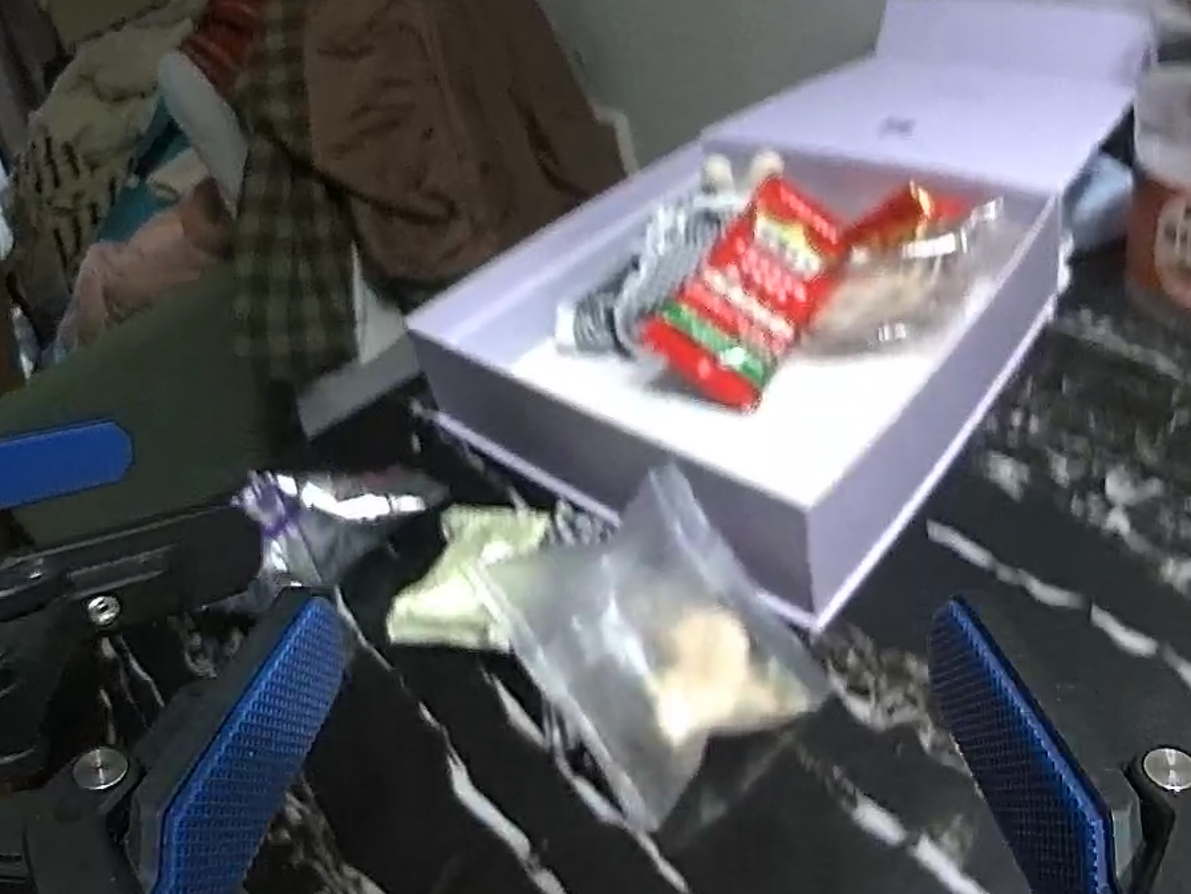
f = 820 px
Which statement about distance from the camera is false: the smaller red snack pouch at <766, 276> is nearer or the frosted plastic pouch at <648, 635> is nearer?
=> The smaller red snack pouch is nearer.
If the gripper traveled in a straight line from the camera to each object, which trip would be longer, the frosted plastic pouch at <648, 635> or the smaller red snack pouch at <766, 276>?
=> The smaller red snack pouch.
